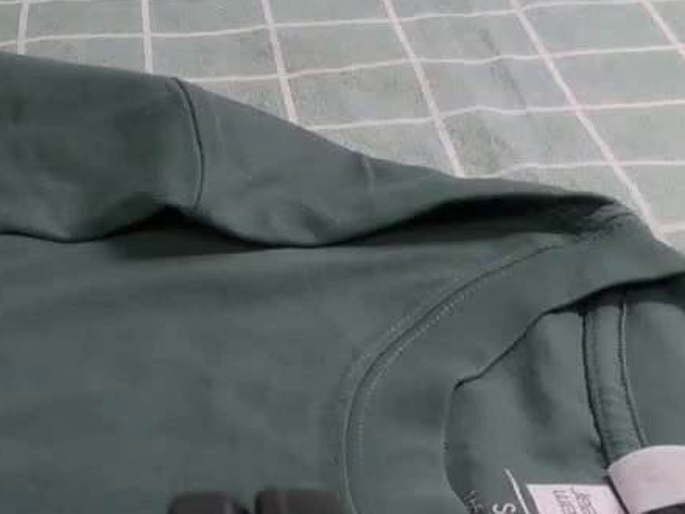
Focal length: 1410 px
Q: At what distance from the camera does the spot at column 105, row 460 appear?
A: It's 34.4 cm away.
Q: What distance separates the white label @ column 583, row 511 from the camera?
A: About 33.2 cm.
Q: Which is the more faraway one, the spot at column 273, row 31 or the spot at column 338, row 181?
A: It would be the spot at column 273, row 31.
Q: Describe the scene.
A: A dark green shirt lies on a pale green cloth with a grid of light lines. Its collar is toward the lower right, where white labels and some printed text show inside the neck. Two dark tips poke in at the bottom edge, probably the gripper's.
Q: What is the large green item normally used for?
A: Wearing on the upper body.
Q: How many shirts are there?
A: There is one shirt.
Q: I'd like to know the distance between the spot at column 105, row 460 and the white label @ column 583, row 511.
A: ~11.4 cm
